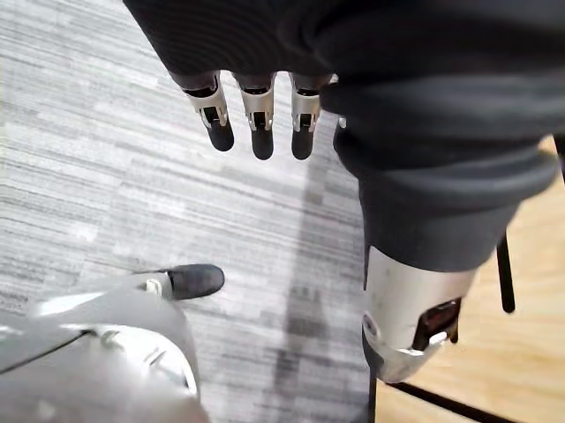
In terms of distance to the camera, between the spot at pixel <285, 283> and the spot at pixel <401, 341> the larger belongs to the spot at pixel <285, 283>.
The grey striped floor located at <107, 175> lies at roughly 58.9 cm from the camera.
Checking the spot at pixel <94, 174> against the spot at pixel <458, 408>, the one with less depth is the spot at pixel <458, 408>.
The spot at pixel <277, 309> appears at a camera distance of 60.1 cm.
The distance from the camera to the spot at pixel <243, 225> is 64.3 cm.
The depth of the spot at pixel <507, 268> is 34.9 cm.
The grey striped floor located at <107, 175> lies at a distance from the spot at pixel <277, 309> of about 47.9 cm.
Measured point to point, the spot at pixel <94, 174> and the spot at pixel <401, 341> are 68.3 cm apart.
